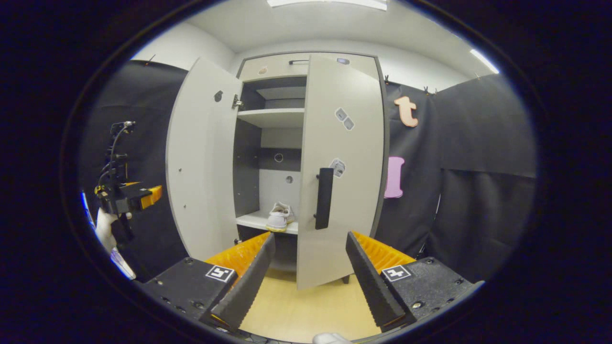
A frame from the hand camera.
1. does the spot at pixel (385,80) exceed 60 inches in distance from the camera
nope
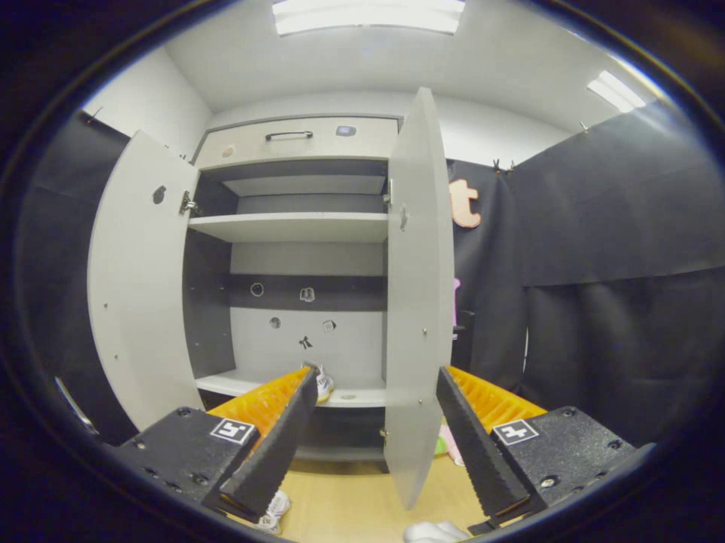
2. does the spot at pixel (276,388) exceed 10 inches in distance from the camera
nope
